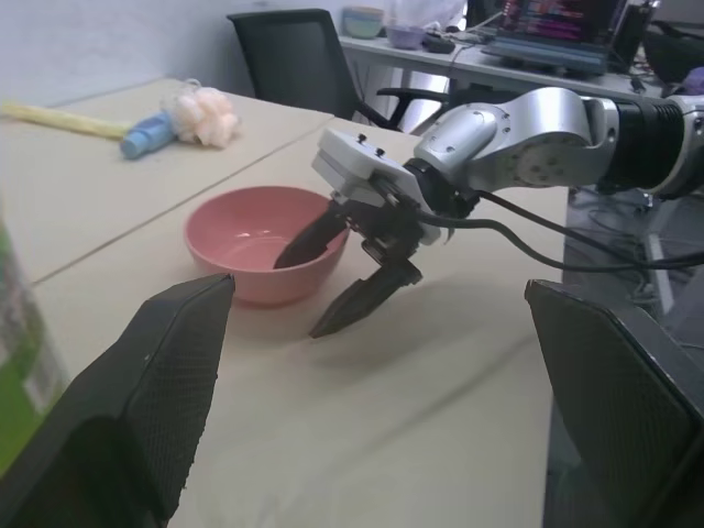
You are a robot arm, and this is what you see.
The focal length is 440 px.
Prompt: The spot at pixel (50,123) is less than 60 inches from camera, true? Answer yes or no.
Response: yes

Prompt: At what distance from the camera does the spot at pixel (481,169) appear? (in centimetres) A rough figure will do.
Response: around 31 centimetres

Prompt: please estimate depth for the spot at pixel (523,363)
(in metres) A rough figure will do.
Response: around 0.33 metres

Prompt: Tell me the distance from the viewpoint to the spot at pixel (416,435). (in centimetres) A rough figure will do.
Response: around 27 centimetres

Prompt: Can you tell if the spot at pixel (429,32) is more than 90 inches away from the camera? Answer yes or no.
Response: no

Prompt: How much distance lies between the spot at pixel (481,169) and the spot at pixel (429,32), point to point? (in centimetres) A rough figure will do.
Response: around 107 centimetres

